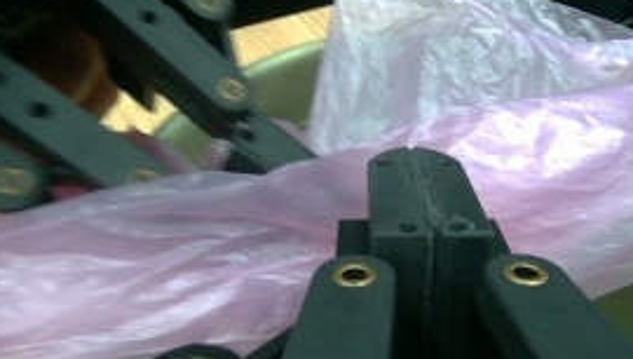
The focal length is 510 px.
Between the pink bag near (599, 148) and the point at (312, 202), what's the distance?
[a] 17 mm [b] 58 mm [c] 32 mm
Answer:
b
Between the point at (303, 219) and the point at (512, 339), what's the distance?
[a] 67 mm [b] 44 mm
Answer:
b
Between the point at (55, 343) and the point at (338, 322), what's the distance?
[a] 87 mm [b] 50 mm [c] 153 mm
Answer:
b
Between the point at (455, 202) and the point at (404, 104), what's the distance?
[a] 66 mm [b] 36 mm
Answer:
b
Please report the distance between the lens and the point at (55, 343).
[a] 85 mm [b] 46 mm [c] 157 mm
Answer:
a
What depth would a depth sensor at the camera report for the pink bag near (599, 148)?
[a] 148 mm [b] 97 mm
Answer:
b
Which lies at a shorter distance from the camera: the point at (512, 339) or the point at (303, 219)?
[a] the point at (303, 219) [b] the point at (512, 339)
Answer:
b
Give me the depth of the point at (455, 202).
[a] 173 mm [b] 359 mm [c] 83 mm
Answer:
c
